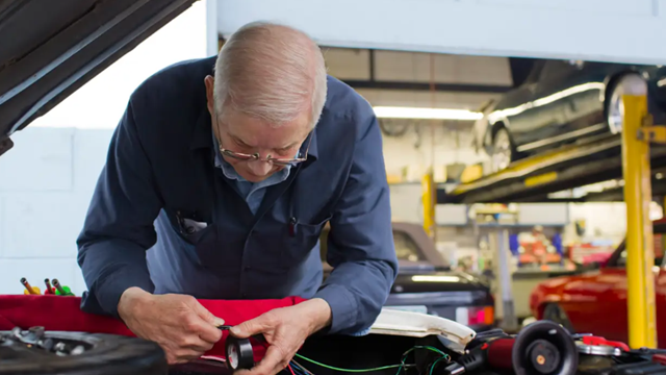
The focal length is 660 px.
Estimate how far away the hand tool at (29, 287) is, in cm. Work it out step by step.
Edge pixels: (20, 279), (40, 294)
Real size parallel to the image plane: about 6.2 cm
Size in pixels = sqrt((40 - 20)^2 + (294 - 279)^2) = 25 px
Depth = focal length * real size / size in pixels = 660 * 6.2 / 25 = 163.7 cm
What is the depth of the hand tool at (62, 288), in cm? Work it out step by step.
Edge pixels: (51, 280), (74, 295)
Real size parallel to the image plane: about 6.6 cm
Size in pixels = sqrt((74 - 51)^2 + (295 - 280)^2) = 27 px
Depth = focal length * real size / size in pixels = 660 * 6.6 / 27 = 161.3 cm
